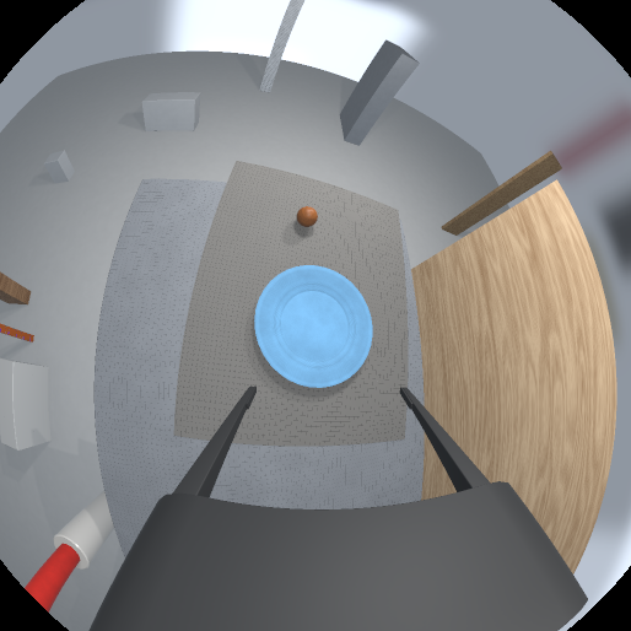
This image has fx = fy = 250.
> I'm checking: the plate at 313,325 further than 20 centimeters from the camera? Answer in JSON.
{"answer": true}
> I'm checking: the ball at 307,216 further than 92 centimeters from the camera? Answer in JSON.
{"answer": false}
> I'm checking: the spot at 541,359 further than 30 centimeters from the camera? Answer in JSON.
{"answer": true}
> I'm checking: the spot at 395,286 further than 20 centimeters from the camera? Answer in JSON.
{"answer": true}
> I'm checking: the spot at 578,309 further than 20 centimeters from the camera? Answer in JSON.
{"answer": true}
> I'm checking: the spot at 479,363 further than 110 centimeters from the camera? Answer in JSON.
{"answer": false}
